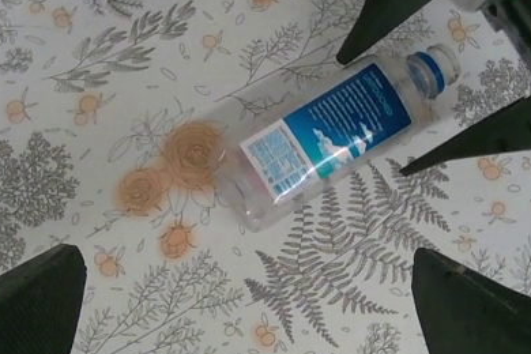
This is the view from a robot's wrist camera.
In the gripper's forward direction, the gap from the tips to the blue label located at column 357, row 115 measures 142 mm.
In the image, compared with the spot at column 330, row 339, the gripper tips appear higher.
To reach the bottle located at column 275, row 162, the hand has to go right.
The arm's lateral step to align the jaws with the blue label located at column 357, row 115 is 61 mm right.
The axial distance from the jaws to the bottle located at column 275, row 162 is 119 mm.
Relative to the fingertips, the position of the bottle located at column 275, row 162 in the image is higher.
